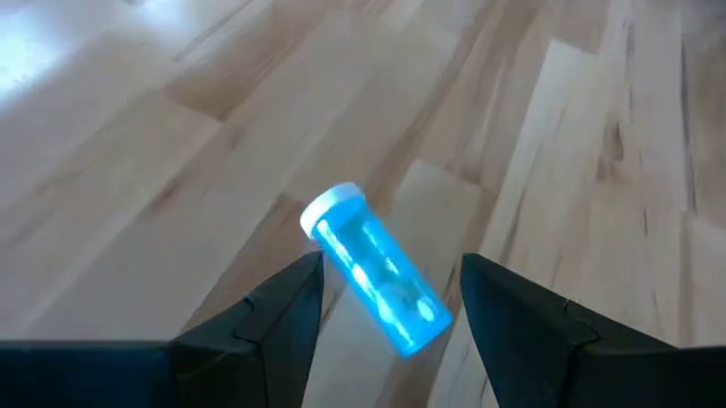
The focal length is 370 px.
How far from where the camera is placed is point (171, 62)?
192 mm

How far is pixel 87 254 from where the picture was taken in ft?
0.45

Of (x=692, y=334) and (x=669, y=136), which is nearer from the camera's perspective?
(x=692, y=334)

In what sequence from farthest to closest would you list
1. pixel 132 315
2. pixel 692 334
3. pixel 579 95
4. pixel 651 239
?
pixel 579 95 → pixel 651 239 → pixel 692 334 → pixel 132 315

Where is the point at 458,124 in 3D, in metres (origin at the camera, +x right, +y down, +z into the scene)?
(0.050, -0.044, 0.196)

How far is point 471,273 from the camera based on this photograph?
9.7 cm

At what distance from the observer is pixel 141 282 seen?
0.14 m

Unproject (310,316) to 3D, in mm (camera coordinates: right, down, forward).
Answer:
(-13, 26, 87)

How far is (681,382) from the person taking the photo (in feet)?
0.14

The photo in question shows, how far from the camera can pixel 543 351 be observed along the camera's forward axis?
0.220 ft

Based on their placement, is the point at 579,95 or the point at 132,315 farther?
the point at 579,95

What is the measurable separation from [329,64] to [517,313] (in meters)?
0.17

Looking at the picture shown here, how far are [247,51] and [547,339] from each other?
0.20 m

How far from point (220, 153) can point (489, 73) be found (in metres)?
0.16

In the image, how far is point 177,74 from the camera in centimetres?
18.8

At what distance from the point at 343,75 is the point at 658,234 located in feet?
0.59

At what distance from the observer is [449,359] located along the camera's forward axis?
13.6 centimetres

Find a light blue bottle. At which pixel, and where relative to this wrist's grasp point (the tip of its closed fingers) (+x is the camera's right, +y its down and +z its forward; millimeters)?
(374,272), offset (-7, 4, 22)
